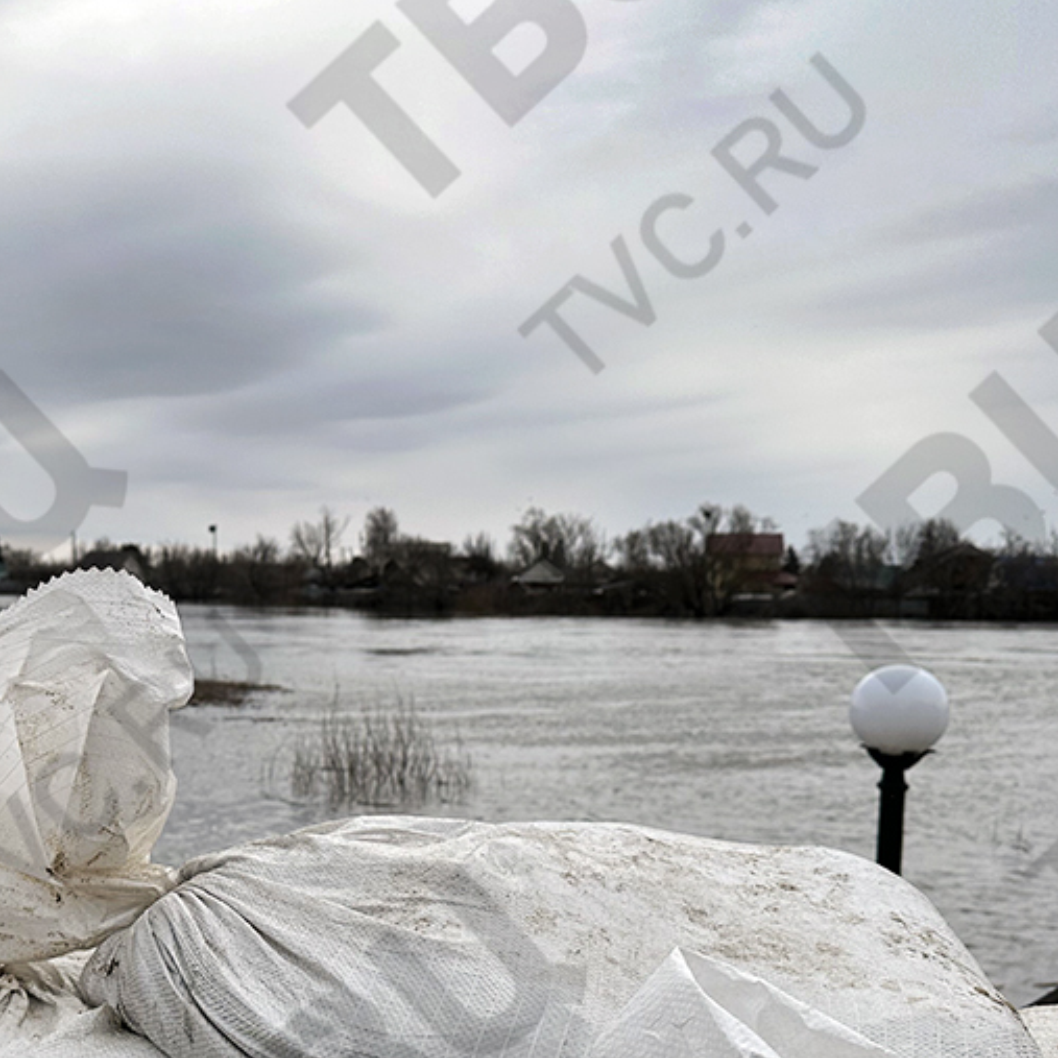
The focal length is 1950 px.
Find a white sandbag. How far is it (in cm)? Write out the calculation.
Position in the image: (524, 986)
Edge pixels: (90, 969), (1034, 1052)
Size in the image = √((1034 − 90)² + (1052 − 969)²) = 948 px
Real size ≈ 58.0 cm
Distance = focal length × real size / size in the image = 1950 × 58.0 / 948 = 119.3 cm
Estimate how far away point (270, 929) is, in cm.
120.5
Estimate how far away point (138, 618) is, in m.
1.240
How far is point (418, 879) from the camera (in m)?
1.211
